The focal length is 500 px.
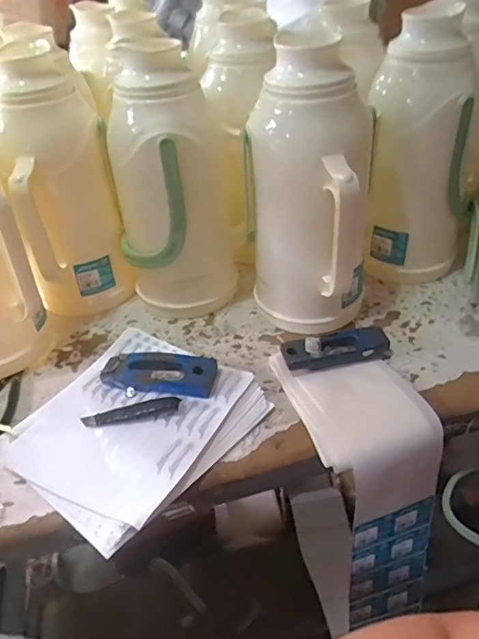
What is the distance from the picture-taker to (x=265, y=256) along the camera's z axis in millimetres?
676

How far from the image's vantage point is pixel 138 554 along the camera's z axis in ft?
3.586

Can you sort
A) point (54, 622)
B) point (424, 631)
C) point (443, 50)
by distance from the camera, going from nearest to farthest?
point (424, 631), point (443, 50), point (54, 622)

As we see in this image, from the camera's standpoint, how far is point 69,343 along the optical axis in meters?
0.718

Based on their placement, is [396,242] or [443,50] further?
[396,242]

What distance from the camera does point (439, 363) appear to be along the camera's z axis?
2.090ft

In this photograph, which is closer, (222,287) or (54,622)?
(222,287)

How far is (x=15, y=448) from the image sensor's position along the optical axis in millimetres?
550

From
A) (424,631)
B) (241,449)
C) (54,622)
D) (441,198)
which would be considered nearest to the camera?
(424,631)

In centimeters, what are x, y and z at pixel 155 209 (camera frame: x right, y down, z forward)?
(-10.8, -14.1, 64.4)

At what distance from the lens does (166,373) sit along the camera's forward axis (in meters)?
0.603

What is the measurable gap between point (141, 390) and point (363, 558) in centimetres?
34.7

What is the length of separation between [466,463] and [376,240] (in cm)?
71.5

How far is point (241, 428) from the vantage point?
56.8 centimetres

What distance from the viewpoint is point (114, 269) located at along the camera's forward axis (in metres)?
0.776

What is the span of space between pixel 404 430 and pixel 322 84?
15.29 inches

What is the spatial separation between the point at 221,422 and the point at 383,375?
0.207 metres

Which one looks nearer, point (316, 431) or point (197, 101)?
point (316, 431)

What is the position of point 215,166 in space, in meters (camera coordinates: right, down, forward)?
(-0.032, -0.211, 0.696)

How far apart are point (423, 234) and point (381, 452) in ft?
1.235

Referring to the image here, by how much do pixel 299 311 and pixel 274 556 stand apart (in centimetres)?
64.6

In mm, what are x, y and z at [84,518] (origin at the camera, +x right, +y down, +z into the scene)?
(-146, 188, 477)

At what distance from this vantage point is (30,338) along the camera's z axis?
672 mm
